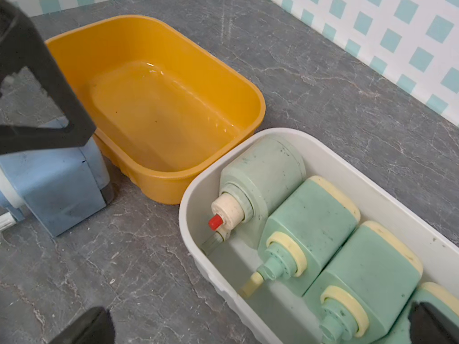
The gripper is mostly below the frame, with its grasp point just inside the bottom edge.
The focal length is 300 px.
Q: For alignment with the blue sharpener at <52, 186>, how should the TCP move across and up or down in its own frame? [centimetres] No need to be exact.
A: The alignment correction needed for the blue sharpener at <52, 186> in the end effector's frame is 16 cm left and 3 cm down.
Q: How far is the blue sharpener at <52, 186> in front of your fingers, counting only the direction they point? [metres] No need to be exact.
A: Approximately 0.13 m.
